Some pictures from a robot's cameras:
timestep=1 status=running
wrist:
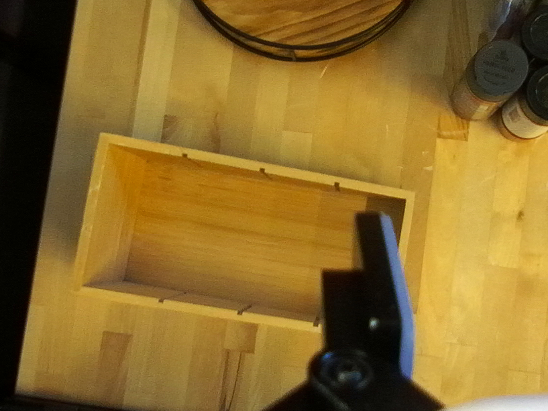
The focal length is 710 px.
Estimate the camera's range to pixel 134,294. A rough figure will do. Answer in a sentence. Along the camera's viewing axis, pixel 134,294 is 55 cm out.
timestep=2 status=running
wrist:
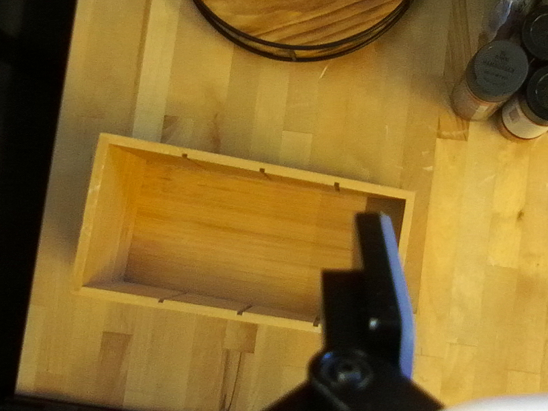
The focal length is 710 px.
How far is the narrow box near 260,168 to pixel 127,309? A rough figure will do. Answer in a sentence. distance from the narrow box near 260,168 to pixel 127,309 is roughly 20 cm
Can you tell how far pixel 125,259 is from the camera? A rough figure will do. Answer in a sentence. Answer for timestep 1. Measured from the camera, pixel 125,259 is 63 cm away.
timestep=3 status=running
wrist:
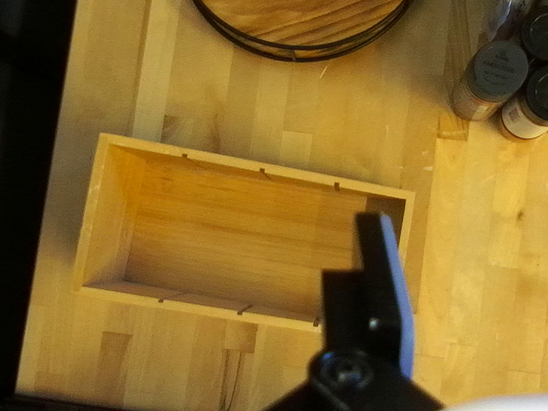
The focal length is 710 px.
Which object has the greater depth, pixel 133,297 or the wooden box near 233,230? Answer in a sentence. Comparing the wooden box near 233,230 and pixel 133,297, the more distant object is the wooden box near 233,230.
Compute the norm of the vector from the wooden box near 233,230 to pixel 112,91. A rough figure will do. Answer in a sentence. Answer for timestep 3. The real-world distance between the wooden box near 233,230 and pixel 112,91 is approximately 18 cm.
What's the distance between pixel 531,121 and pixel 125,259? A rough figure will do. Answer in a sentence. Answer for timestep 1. The direct distance between pixel 531,121 and pixel 125,259 works out to 36 cm.
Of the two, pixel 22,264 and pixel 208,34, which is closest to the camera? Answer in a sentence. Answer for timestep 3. Measured from the camera, the closer of pixel 22,264 and pixel 208,34 is pixel 208,34.
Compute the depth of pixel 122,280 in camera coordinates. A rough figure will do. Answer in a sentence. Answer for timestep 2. From the lens, pixel 122,280 is about 64 cm away.
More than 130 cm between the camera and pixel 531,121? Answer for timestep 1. No
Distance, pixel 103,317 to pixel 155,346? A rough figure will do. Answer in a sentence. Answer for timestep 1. The segment joining pixel 103,317 and pixel 155,346 has a length of 6 cm.
